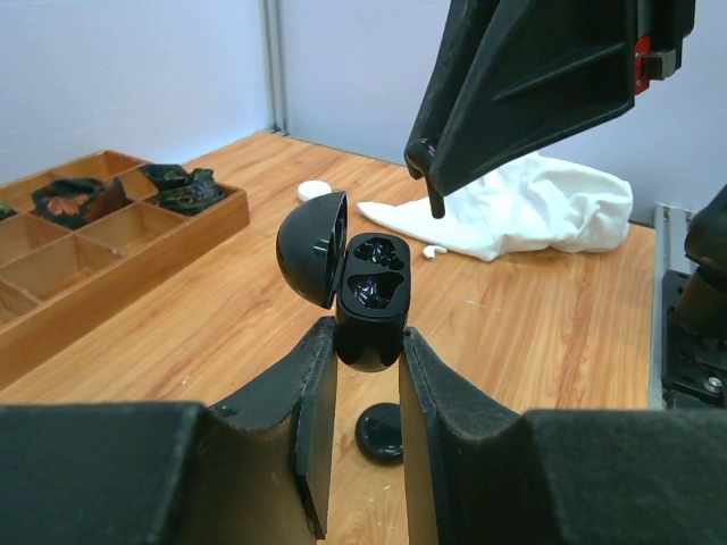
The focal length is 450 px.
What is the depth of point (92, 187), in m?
0.51
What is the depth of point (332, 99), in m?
0.87
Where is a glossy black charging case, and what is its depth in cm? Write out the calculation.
Location: (369, 273)
Endpoints: (304, 202), (401, 342)
Size in the image = sqrt((401 - 304)**2 + (342 - 202)**2) = 170 px
Physical size ~ 4.9 cm
Depth = focal length * physical size / size in the image = 450 * 4.9 / 170 = 13.0 cm
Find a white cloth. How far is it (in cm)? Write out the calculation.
Location: (536, 203)
Endpoints: (369, 218), (632, 197)
Size in the image = sqrt((632 - 369)**2 + (218 - 197)**2) = 264 px
Physical size ~ 32.1 cm
Depth = focal length * physical size / size in the image = 450 * 32.1 / 264 = 54.7 cm
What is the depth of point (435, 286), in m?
0.49
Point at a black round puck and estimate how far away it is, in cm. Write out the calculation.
Location: (379, 422)
Endpoints: (376, 405), (380, 463)
Size in the image = sqrt((380 - 376)**2 + (463 - 405)**2) = 58 px
Physical size ~ 4.3 cm
Depth = focal length * physical size / size in the image = 450 * 4.3 / 58 = 33.4 cm
